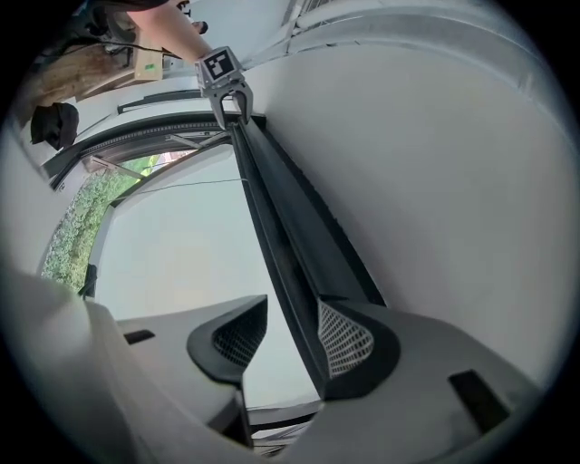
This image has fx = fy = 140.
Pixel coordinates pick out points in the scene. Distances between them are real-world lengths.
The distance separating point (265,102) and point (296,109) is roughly 32.8cm.
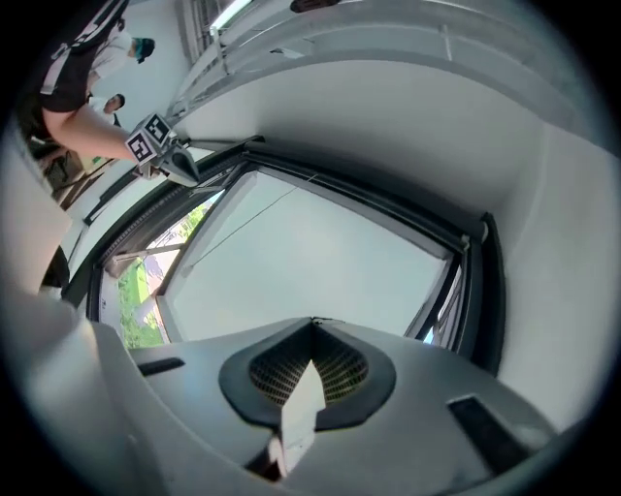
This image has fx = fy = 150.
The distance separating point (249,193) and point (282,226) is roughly 24.8cm.
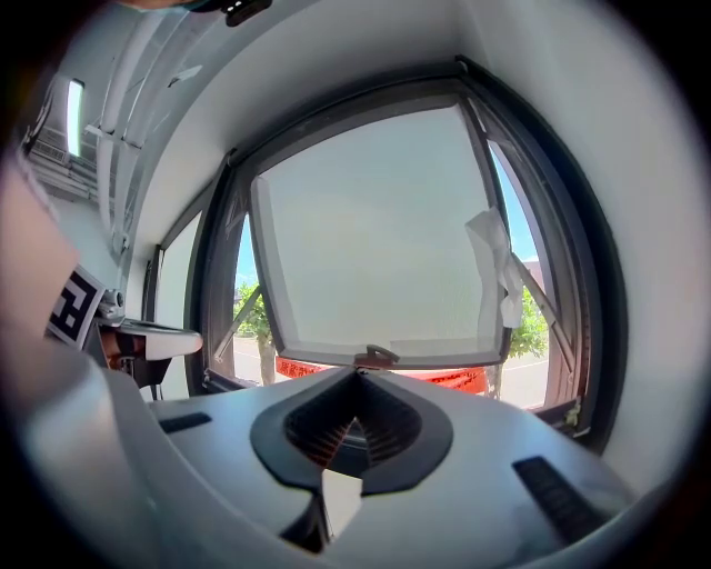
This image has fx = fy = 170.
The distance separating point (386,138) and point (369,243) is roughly 33.2cm.
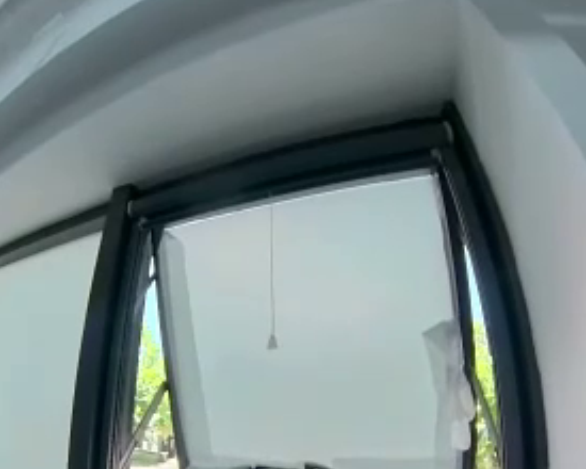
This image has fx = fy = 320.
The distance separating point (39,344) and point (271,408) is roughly 89.1cm.
